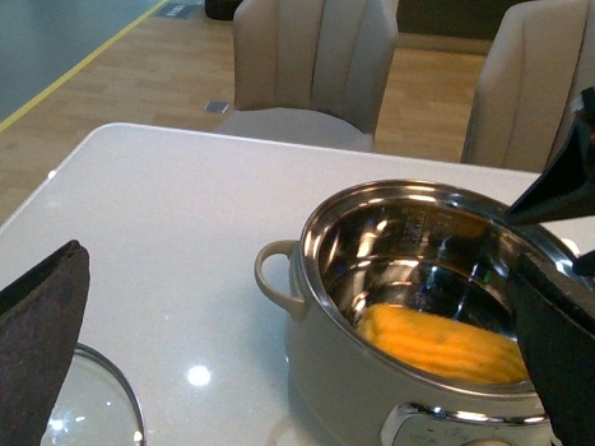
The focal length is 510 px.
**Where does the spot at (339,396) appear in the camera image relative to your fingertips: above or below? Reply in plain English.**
The spot at (339,396) appears below the fingertips in the camera image.

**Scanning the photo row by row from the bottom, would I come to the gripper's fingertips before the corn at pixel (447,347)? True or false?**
False.

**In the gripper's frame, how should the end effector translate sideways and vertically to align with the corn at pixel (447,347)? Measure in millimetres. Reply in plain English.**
To line the gripper up with the corn at pixel (447,347) in its own frame, it should move 133 mm to the right and 230 mm down.

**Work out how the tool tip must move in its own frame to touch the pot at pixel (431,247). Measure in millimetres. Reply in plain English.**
In the tool frame, the offset from the fingertips to the pot at pixel (431,247) is 173 mm to the right, 262 mm down and 317 mm forward.

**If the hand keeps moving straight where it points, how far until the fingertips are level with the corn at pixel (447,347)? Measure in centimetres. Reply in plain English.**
In the pointing direction, the distance still to close between the jaws and the corn at pixel (447,347) is 16.9 cm.

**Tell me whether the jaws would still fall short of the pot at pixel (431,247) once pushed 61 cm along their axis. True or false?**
False

